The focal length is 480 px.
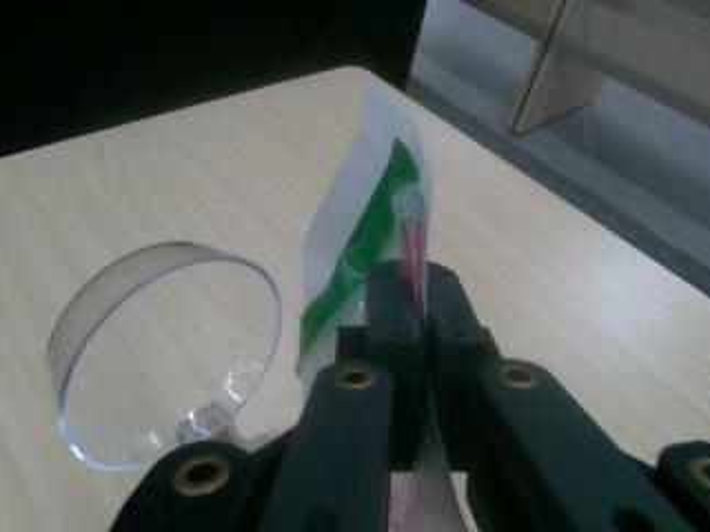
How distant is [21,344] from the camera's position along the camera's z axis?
1.020 feet

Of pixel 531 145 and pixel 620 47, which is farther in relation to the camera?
pixel 531 145

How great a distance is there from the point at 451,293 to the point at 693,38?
1672 millimetres

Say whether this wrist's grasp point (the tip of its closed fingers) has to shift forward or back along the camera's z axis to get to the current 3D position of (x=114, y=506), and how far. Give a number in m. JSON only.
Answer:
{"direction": "forward", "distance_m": 0.143}

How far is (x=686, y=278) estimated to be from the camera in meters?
1.456

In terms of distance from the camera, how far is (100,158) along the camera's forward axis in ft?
1.446

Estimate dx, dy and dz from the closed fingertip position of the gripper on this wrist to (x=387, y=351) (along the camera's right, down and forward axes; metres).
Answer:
(-0.005, 0.007, -0.033)

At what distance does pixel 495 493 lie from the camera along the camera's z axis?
6.3 cm

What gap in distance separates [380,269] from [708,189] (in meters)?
2.168

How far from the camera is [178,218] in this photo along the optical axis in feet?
1.320

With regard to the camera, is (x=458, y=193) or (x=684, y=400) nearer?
(x=684, y=400)

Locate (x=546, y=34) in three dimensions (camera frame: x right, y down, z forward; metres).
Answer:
(0.624, -0.755, 1.553)

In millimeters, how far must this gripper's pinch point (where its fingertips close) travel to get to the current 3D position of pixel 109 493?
235

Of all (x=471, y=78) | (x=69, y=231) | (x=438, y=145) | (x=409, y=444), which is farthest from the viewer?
(x=471, y=78)

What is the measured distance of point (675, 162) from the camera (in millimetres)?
1892

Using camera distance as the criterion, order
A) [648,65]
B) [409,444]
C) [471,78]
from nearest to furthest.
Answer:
[409,444] < [648,65] < [471,78]

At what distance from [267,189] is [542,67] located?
4.988 feet

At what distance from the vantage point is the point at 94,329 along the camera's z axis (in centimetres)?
12.7

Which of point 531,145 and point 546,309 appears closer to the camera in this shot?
point 546,309

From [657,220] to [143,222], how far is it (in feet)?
5.702

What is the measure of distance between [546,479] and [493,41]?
274.0cm

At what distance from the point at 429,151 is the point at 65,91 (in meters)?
0.592

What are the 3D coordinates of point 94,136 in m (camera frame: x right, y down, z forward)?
(-0.249, -0.124, 0.461)

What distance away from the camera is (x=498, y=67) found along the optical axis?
88.25 inches

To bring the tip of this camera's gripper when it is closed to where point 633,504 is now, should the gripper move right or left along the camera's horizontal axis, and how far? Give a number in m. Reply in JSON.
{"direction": "right", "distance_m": 0.017}

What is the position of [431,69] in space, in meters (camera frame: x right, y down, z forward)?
(0.344, -0.882, 2.157)

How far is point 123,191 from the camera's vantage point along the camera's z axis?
0.415 m
